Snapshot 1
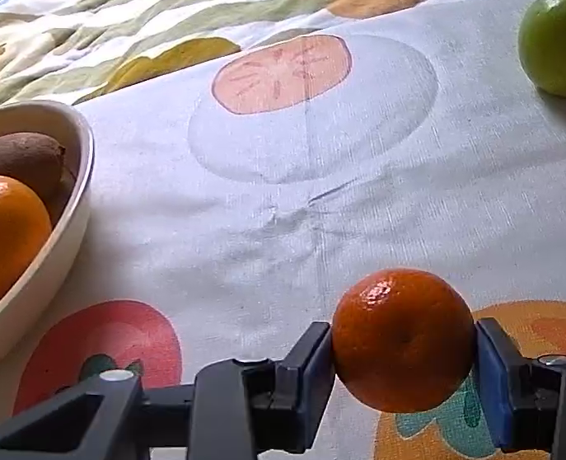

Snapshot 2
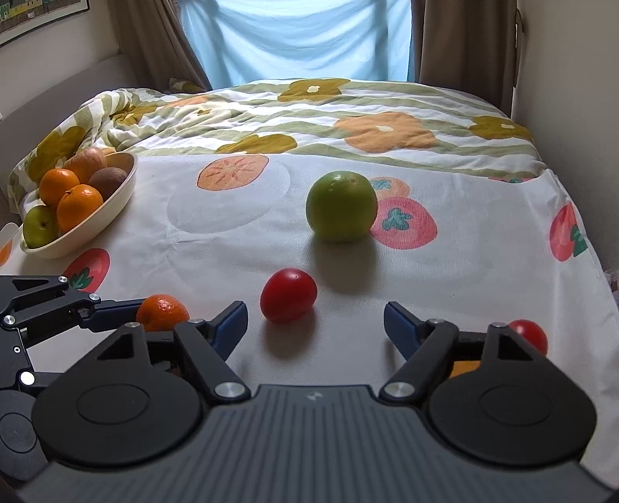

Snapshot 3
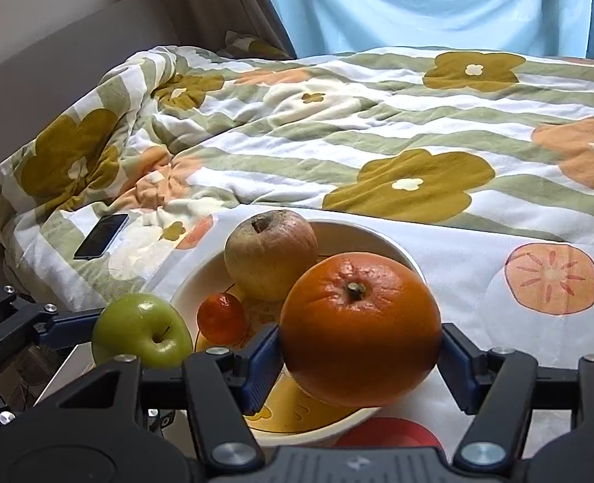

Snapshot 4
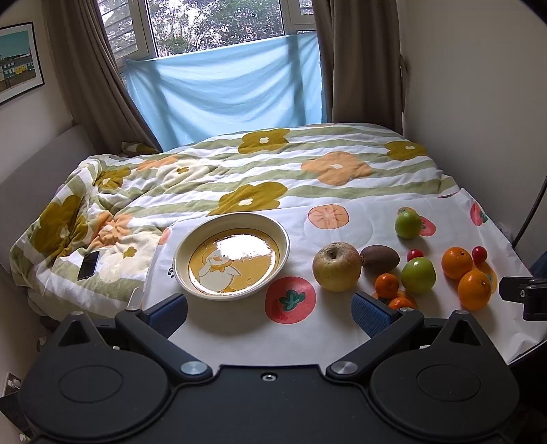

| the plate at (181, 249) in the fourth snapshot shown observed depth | 437 mm |
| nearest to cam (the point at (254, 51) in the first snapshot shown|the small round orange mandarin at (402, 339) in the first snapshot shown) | The small round orange mandarin at (402, 339) in the first snapshot shown |
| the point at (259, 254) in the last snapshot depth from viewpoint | 434 mm |
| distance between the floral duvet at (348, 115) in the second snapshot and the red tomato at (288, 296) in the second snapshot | 801 mm |
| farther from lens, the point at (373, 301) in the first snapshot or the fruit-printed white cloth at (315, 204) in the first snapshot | The fruit-printed white cloth at (315, 204) in the first snapshot |
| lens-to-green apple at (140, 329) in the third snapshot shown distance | 188 mm |
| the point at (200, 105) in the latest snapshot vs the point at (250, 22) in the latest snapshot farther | The point at (200, 105) in the latest snapshot |
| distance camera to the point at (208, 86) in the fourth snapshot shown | 1418 mm |
